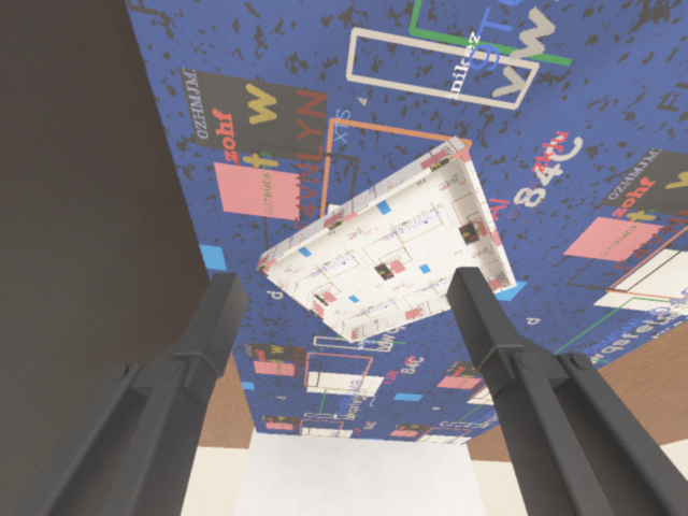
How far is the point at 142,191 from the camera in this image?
603 millimetres

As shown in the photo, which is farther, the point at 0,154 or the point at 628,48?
the point at 0,154

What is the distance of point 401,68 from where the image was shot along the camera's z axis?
0.161 meters

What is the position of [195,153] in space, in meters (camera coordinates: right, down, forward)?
(-0.117, -0.082, 0.199)

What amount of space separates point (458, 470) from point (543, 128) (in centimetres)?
90.0

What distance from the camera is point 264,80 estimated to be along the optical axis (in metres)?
0.167

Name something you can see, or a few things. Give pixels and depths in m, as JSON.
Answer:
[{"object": "tray", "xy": [393, 247], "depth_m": 0.256}]

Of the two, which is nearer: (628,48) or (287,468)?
(628,48)

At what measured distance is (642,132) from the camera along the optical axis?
185 millimetres

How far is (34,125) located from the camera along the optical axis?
1.225 feet

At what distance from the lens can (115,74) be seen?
496mm

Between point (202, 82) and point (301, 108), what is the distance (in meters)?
0.066

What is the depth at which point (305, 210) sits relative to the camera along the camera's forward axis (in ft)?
0.760

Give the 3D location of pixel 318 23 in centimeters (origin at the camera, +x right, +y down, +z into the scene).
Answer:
(-1.5, -13.7, 14.8)

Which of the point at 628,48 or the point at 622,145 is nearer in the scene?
the point at 628,48

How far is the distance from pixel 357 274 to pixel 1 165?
0.500 meters

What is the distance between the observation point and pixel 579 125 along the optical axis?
0.182 meters

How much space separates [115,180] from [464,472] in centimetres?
113.8
